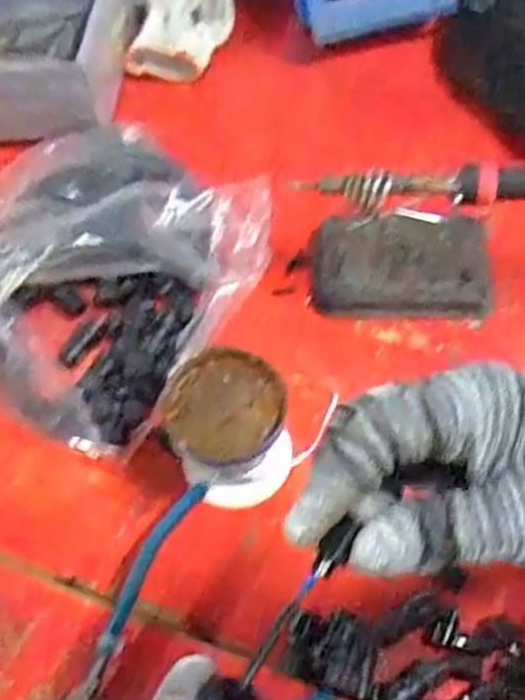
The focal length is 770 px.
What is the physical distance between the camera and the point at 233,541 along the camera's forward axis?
0.452 metres

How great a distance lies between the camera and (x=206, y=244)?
1.576ft

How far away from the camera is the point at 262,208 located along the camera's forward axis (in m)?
0.473

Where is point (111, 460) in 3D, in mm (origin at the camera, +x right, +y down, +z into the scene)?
(-90, 67, 464)

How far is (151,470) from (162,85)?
357mm

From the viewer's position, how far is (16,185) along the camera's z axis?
536mm

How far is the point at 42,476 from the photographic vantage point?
1.534 feet

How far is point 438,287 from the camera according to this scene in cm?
51.0

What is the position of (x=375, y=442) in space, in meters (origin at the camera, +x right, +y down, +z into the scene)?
(0.036, 0.029, 0.239)

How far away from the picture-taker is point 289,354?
50.5 centimetres

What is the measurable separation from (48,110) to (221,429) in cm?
32.1

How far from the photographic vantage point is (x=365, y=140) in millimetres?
645

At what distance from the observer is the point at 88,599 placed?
0.426 m

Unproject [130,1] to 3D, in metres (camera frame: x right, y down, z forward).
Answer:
(-0.111, -0.295, 0.672)

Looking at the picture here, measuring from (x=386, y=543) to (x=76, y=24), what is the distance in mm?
597

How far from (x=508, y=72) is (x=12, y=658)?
0.547 m
